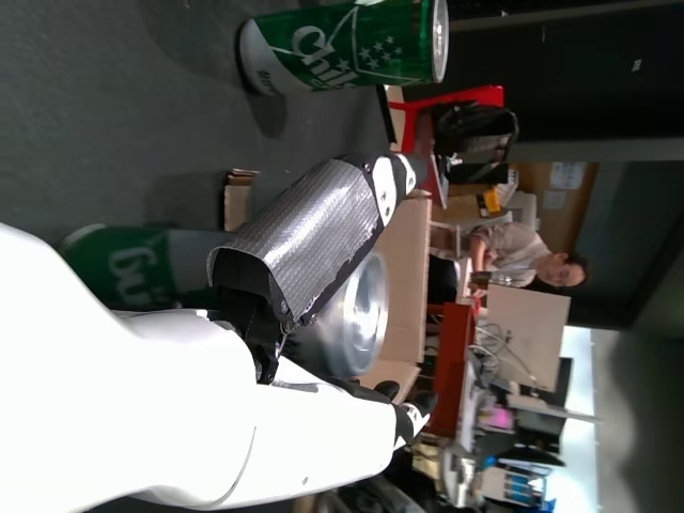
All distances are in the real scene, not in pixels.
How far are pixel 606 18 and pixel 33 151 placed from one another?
10.866 feet

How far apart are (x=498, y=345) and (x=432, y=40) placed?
5.485ft

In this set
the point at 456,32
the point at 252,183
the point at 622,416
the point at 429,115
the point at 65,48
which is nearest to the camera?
the point at 65,48

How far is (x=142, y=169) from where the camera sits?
0.197m

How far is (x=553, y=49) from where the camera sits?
2769 mm

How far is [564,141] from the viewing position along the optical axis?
10.315 feet

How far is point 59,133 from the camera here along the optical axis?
15.9cm

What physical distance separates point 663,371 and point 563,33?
3.048m

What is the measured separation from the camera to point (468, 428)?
1.326 metres

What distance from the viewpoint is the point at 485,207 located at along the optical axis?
3.797 meters

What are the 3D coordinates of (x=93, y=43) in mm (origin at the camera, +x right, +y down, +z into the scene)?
(-103, -88, 170)

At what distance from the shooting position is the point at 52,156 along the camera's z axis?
15.7 cm

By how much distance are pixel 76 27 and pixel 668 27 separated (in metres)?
3.375

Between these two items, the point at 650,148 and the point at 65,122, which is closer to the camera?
the point at 65,122

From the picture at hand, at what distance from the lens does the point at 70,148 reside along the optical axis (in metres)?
0.163

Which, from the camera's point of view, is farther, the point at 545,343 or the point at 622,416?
the point at 622,416

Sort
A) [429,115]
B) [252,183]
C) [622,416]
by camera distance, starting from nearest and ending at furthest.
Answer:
[252,183] → [429,115] → [622,416]

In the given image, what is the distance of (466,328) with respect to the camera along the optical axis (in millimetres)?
1295

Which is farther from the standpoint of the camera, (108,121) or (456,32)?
(456,32)

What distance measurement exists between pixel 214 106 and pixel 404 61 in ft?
0.364

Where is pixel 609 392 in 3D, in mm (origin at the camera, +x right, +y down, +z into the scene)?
(2447, 1236, 3868)

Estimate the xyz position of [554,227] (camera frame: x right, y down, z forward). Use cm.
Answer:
(202.0, -31.7, 406.6)

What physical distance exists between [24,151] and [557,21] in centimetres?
326.9
